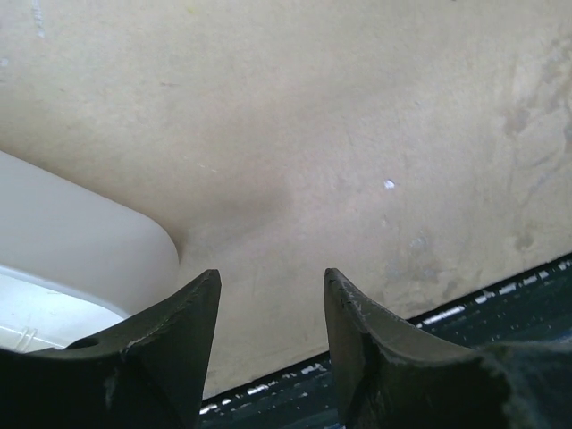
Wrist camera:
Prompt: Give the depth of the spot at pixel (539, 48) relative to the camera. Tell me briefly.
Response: The spot at pixel (539, 48) appears at a camera distance of 181 mm.

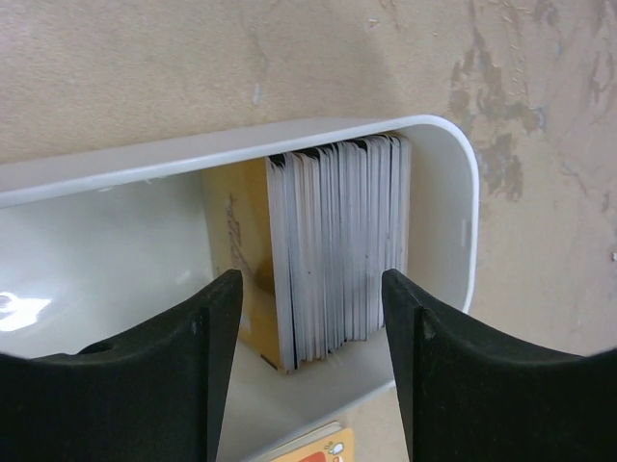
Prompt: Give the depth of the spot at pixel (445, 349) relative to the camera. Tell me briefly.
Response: The spot at pixel (445, 349) appears at a camera distance of 77 mm.

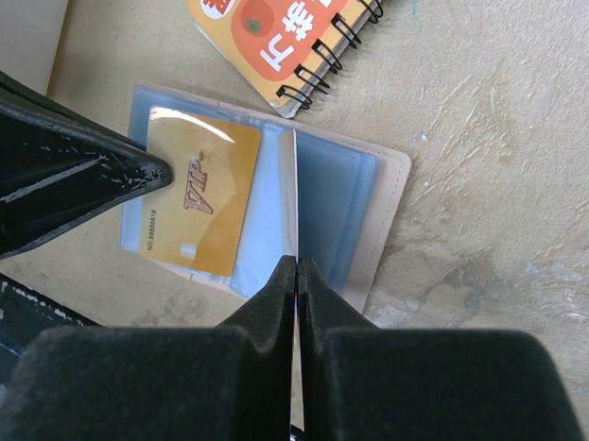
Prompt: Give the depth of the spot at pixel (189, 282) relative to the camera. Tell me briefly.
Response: The spot at pixel (189, 282) appears at a camera distance of 234 mm.

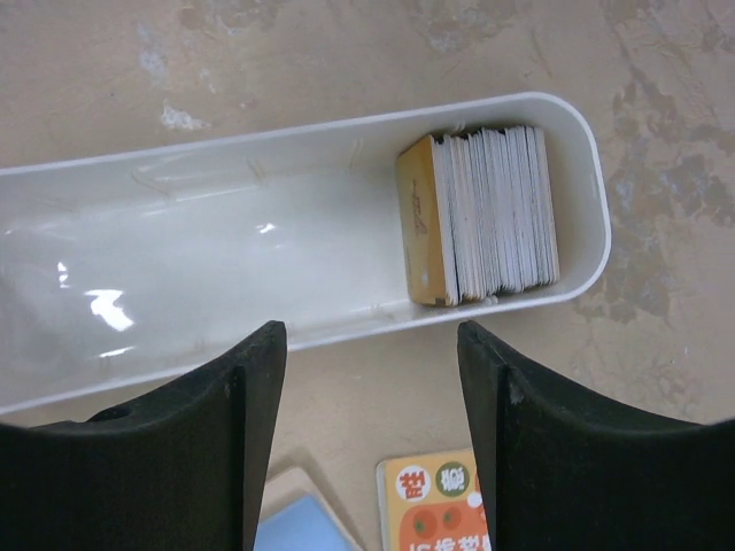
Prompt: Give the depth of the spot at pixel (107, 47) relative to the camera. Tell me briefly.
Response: The spot at pixel (107, 47) appears at a camera distance of 267 mm.

